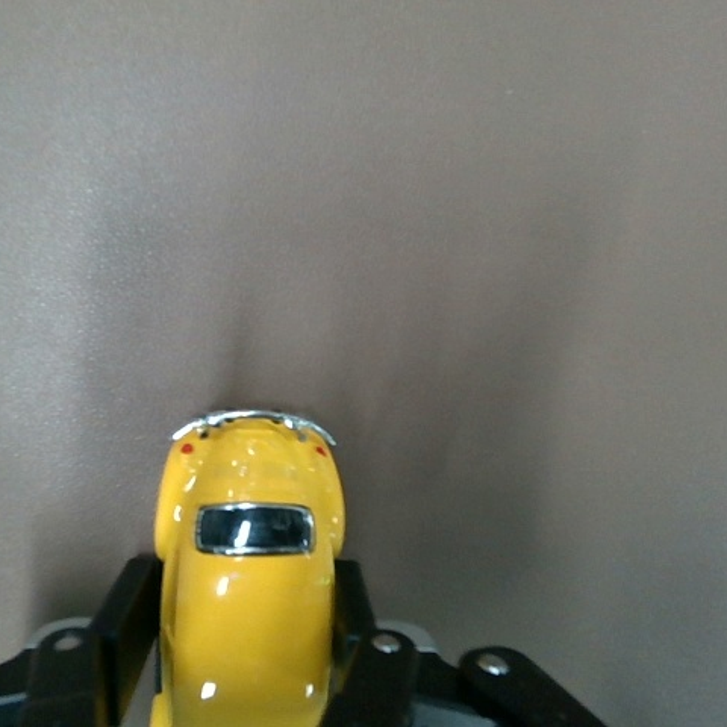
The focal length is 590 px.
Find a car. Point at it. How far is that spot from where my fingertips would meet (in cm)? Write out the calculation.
Where the fingertips would meet: at (242, 592), depth: about 16.4 cm
Car: at (249, 536), depth: about 12.8 cm
Forward = object depth - fingertip depth = 12.8 - 16.4 = -3.6 cm
Right of the fingertips: about 0.4 cm
Down from the fingertips: about -2.6 cm
Straight-line distance = sqrt(forward^2 + right^2 + down^2) = sqrt((-3.6)^2 + 0.4^2 + (-2.6)^2) = 4.5 cm
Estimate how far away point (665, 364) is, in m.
0.169
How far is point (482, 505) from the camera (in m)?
0.166
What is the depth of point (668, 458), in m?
0.172
